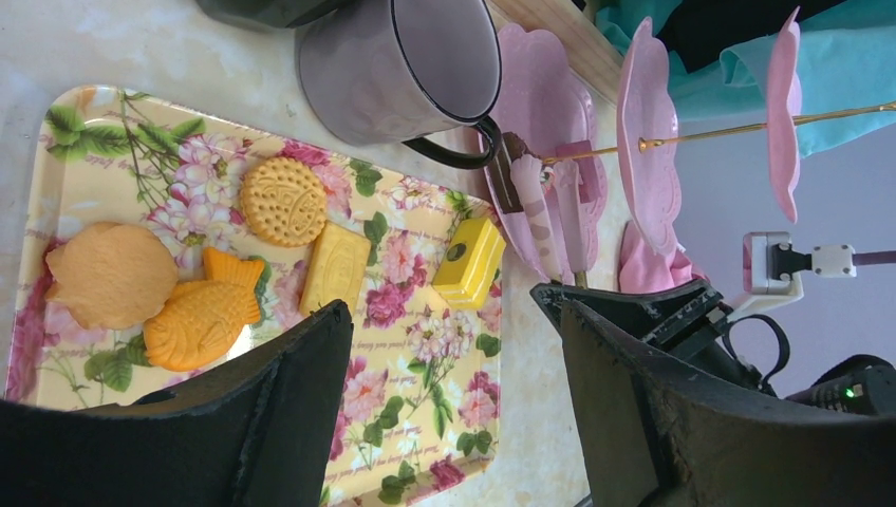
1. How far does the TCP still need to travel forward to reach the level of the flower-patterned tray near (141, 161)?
7.8 cm from the fingertips.
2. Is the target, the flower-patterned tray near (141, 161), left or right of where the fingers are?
Left, as far as I can tell.
